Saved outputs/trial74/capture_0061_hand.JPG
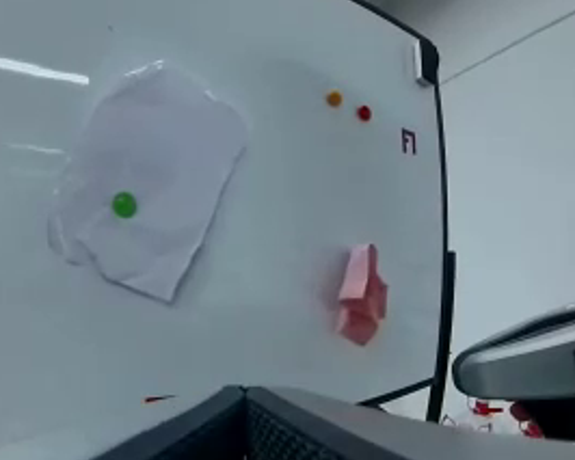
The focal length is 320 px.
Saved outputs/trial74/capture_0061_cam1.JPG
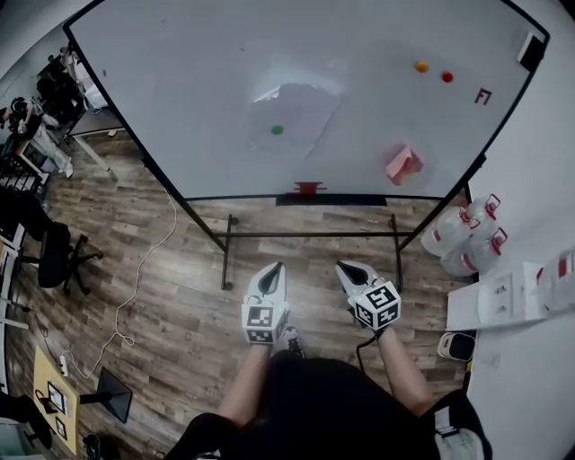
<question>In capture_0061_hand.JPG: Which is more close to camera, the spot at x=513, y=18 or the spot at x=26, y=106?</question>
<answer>the spot at x=26, y=106</answer>
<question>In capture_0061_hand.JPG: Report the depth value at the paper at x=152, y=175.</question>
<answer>approx. 16.4 inches</answer>
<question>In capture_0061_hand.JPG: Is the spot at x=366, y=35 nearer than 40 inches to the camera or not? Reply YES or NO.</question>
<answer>YES</answer>
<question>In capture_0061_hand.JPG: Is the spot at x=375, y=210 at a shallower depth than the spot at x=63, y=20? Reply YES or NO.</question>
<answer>NO</answer>
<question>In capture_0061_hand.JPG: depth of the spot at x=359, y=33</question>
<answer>approx. 26.5 inches</answer>
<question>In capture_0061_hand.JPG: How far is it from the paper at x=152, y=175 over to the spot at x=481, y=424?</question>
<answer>approx. 58.5 inches</answer>
